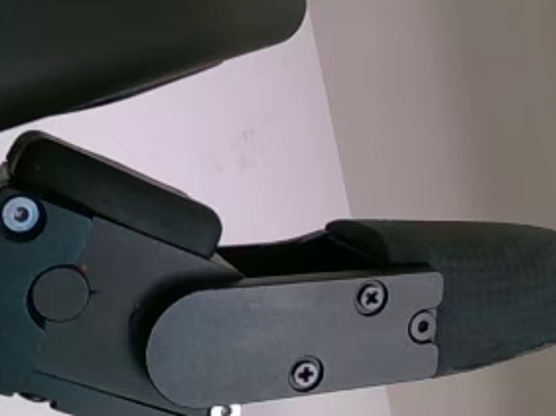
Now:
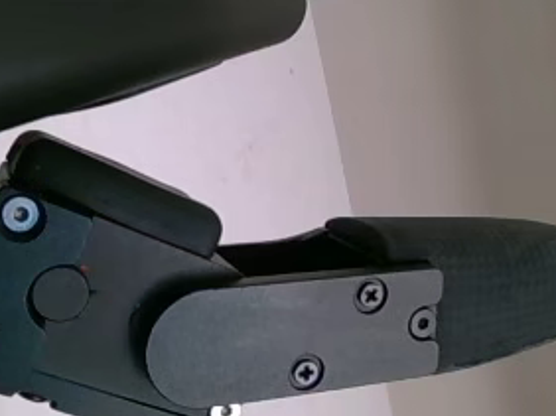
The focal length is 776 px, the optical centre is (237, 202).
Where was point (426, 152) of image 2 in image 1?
[424, 143]
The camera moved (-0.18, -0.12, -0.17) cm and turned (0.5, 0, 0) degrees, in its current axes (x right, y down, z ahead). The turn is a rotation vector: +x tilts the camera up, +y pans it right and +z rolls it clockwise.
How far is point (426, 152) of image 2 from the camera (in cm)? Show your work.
Same point in image 1: (424, 143)
Lens distortion: small
Corrected for the turn = (424, 143) rotated by (-0.5, 0, 0) degrees = (424, 150)
Parallax in x = 424 − 426 = -2 px, too small to triangulate
Depth by eye ≈ 58.8 cm
